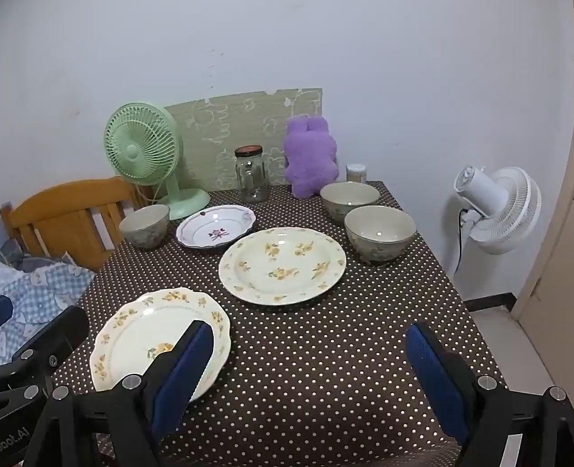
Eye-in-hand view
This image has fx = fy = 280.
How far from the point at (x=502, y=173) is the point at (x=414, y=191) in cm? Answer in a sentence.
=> Taking depth into account, the point at (x=414, y=191) and the point at (x=502, y=173) are 30.5 cm apart.
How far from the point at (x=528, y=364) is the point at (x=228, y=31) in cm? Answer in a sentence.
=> Taking depth into account, the point at (x=228, y=31) and the point at (x=528, y=364) are 172.5 cm apart.
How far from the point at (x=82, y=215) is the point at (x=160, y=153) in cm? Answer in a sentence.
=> Taking depth into account, the point at (x=160, y=153) and the point at (x=82, y=215) are 56.1 cm apart.
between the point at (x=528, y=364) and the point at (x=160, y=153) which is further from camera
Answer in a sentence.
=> Comparing how far the point at (x=528, y=364) and the point at (x=160, y=153) are from the camera, the farther is the point at (x=528, y=364).
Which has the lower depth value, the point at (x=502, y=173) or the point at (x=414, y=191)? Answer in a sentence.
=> Comparing the point at (x=502, y=173) with the point at (x=414, y=191), the nearer to the camera is the point at (x=502, y=173).
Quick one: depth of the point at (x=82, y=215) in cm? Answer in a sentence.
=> The distance between the lens and the point at (x=82, y=215) is 83.4 cm.
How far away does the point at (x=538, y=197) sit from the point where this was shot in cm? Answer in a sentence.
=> The point at (x=538, y=197) appears at a camera distance of 52.2 cm.
